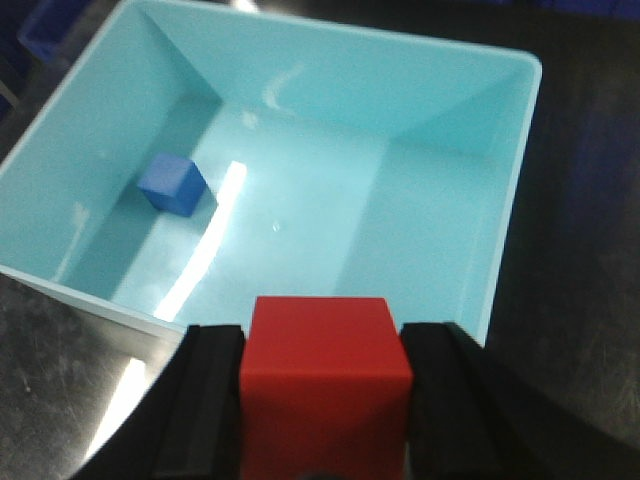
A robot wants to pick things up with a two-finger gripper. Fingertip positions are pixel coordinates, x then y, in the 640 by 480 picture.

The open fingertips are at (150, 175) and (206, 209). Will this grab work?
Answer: Yes

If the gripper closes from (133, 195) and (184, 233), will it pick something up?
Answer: No

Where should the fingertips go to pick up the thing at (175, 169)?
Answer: [[145, 232], [212, 156]]

